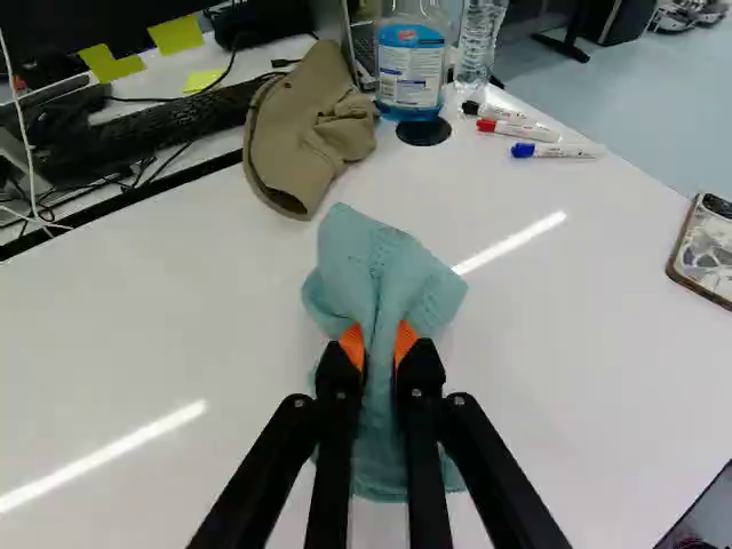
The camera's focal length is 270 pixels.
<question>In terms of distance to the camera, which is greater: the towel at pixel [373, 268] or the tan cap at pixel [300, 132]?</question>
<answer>The tan cap.</answer>
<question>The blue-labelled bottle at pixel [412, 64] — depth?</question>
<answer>38.0 cm.</answer>
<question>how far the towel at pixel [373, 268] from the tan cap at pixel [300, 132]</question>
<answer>34.7 cm.</answer>
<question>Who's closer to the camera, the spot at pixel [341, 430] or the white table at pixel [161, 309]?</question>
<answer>The spot at pixel [341, 430].</answer>
